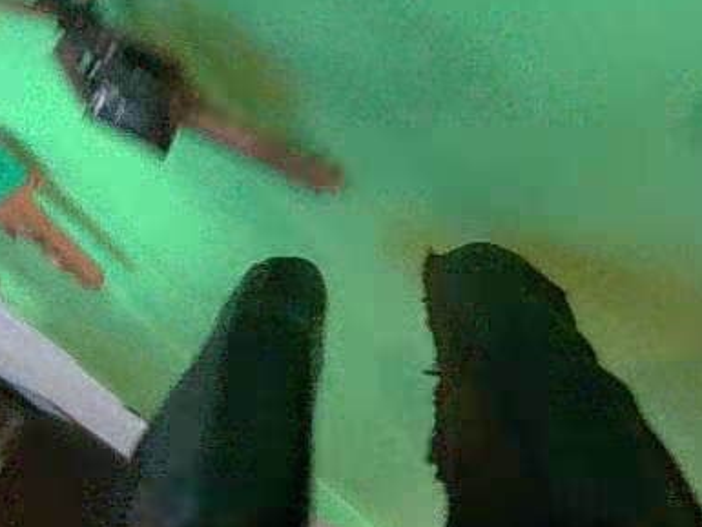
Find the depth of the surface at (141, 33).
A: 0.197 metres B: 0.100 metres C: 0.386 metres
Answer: B: 0.100 metres
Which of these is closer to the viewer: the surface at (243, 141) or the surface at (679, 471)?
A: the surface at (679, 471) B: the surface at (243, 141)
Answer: A: the surface at (679, 471)
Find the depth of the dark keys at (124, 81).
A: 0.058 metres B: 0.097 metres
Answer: B: 0.097 metres
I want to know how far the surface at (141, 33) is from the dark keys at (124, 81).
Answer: 0.008 metres.
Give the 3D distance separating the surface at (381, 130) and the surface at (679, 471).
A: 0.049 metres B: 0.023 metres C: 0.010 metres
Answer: A: 0.049 metres
